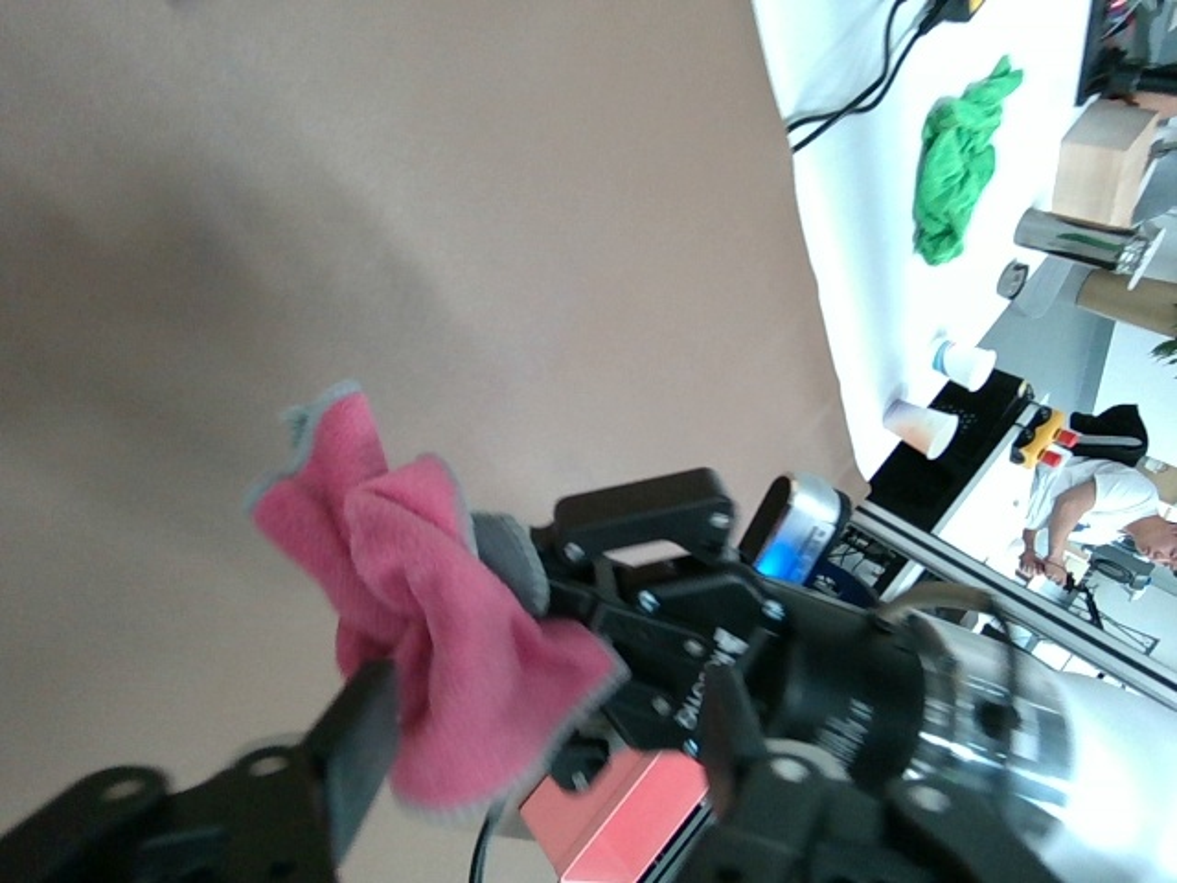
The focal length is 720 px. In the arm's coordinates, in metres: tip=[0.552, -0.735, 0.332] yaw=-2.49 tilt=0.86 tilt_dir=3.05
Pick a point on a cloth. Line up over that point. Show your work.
Cloth: pixel (433, 628)
Where the gripper would land: (451, 613)
Error right in the picture ~ -0.005 m
Error up in the picture ~ -0.005 m
Picture right, in the arm's axes = (cos(yaw), sin(yaw)) = (cos(-2.49), sin(-2.49)) = (-0.795, -0.606)
Picture up, in the arm's axes = (-sin(yaw), cos(yaw)) = (0.606, -0.795)
Move = error right * picture right + error up * picture up = -0.005 * (-0.795, -0.606) + (-0.005) * (0.606, -0.795) = (0.001, 0.007) m
Goal = tip + move = (0.552, -0.735) + (0.001, 0.007) = (0.553, -0.728) m
Distance to move = sqrt(0.001**2 + 0.007**2) = 0.007 m
Lined up before the move (within 0.02 m)? 0.007 < 0.02, so yes
